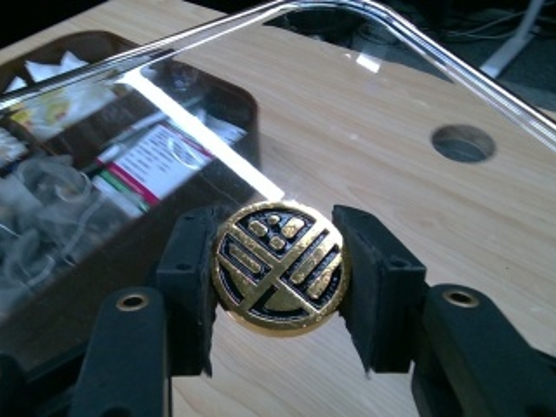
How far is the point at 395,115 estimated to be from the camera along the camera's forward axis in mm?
359

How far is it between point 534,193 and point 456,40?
174.7 cm

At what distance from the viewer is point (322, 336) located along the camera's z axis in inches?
8.87

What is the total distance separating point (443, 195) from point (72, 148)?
282 mm

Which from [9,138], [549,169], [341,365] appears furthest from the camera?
[549,169]

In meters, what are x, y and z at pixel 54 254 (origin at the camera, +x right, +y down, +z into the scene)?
(-0.125, 0.026, 0.201)

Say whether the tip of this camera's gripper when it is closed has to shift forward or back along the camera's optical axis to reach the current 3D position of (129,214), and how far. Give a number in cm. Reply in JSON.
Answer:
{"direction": "forward", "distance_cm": 10.1}

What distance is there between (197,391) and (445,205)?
21.3 centimetres

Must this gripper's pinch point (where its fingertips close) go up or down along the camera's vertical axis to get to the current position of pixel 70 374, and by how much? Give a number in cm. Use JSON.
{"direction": "down", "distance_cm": 2.1}

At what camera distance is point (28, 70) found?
334 millimetres

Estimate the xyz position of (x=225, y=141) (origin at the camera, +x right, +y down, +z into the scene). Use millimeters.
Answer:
(-36, -45, 252)

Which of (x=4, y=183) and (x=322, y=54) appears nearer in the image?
(x=4, y=183)

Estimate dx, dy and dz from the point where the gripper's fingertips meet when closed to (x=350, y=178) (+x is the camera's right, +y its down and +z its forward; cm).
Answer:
(5.8, -3.1, 19.5)

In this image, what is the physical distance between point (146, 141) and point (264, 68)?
0.676 feet

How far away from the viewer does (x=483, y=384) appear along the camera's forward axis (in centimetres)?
5.1

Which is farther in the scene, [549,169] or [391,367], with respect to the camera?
[549,169]

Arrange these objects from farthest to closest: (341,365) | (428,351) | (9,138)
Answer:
(9,138) → (341,365) → (428,351)

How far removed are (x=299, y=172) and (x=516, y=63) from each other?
1.694 metres

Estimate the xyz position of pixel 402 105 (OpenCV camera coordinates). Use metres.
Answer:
(0.116, -0.098, 0.369)

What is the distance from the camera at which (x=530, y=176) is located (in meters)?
0.306

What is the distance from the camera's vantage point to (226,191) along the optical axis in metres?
0.257

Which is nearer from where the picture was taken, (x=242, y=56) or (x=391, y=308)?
(x=391, y=308)

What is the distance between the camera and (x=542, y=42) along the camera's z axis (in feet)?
5.593

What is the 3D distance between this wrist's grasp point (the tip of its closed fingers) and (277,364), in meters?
0.130

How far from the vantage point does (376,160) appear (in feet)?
1.049

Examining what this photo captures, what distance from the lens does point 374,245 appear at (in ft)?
0.259

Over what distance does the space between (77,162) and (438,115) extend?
30.9cm
